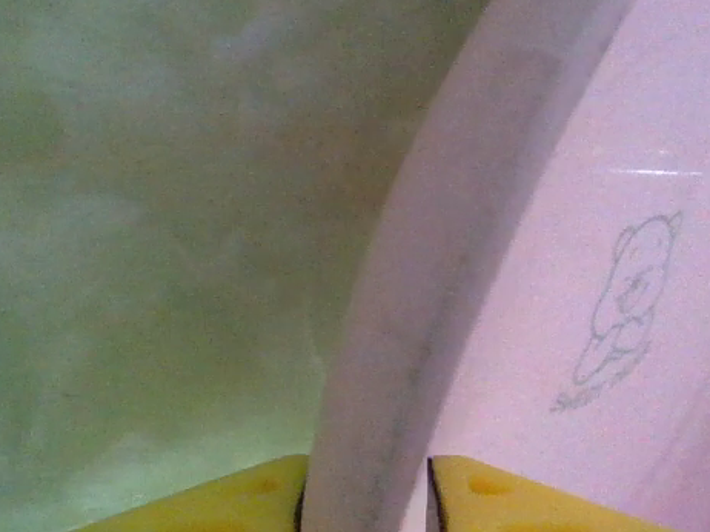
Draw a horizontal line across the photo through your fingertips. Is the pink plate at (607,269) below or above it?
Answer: In the photo, the pink plate at (607,269) is above the fingertips.
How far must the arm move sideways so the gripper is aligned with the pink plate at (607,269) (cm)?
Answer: Just about 4.7 centimeters to the right.
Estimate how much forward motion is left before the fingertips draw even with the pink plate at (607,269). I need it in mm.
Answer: Something like 38 millimeters.
